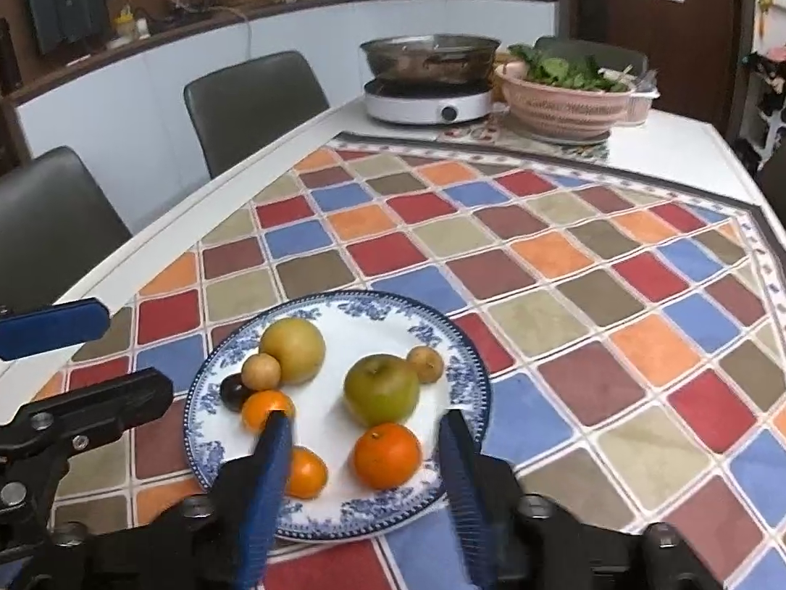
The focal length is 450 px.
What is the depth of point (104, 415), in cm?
10.9
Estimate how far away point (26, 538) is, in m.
0.070
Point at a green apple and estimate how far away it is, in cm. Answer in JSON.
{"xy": [382, 388], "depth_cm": 26.7}
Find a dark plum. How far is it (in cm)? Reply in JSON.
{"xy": [233, 392], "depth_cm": 30.0}
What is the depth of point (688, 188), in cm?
52.8
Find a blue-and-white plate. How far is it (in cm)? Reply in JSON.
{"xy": [206, 456], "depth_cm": 27.3}
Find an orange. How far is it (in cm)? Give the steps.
Location: (387, 456)
Edges: (353, 473), (419, 440)
Apparent size = sqrt((419 - 353)**2 + (473 - 440)**2) = 74 px
Real size ~ 4.2 cm
Depth = focal length * real size / apparent size = 450 * 4.2 / 74 = 25.5 cm
